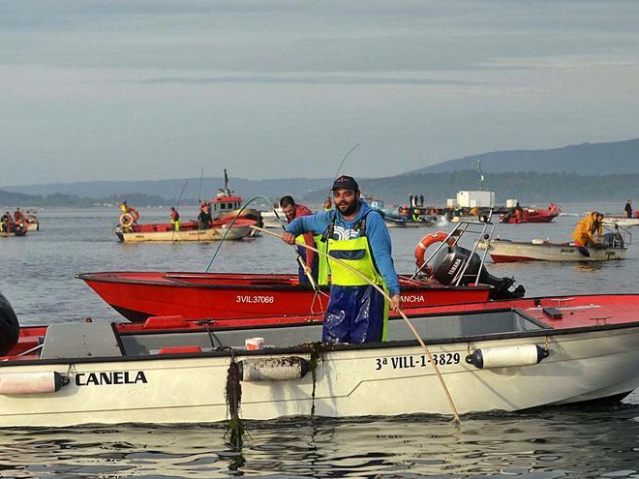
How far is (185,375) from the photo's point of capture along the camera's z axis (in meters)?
10.5

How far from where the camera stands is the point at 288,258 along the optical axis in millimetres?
45831

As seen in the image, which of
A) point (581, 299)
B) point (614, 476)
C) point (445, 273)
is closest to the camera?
point (614, 476)

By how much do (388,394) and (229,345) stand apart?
2327 mm

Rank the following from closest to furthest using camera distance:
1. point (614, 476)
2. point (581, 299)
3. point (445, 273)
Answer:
1. point (614, 476)
2. point (581, 299)
3. point (445, 273)

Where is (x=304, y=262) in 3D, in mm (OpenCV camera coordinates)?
(-185, 287, 14291)

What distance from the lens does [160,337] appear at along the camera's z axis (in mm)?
12307

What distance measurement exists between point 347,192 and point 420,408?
2201 mm

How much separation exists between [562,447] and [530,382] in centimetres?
91

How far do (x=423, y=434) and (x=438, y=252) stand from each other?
25.6ft

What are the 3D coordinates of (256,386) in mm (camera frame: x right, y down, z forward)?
(-583, 1355, 10660)

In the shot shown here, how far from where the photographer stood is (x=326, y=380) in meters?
10.7

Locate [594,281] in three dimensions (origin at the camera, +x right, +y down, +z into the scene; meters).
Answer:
(7.01, 1.06, 29.26)

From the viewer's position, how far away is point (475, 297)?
17.4m

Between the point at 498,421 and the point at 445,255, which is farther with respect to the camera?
the point at 445,255

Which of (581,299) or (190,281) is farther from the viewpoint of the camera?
(190,281)

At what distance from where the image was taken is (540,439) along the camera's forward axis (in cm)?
1038

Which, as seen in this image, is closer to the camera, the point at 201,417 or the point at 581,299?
the point at 201,417

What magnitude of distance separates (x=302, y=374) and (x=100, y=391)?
1.85 meters

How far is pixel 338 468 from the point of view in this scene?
9616 millimetres

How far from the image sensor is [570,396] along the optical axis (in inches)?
439

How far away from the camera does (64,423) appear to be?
1065 cm

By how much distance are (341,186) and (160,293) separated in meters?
7.51
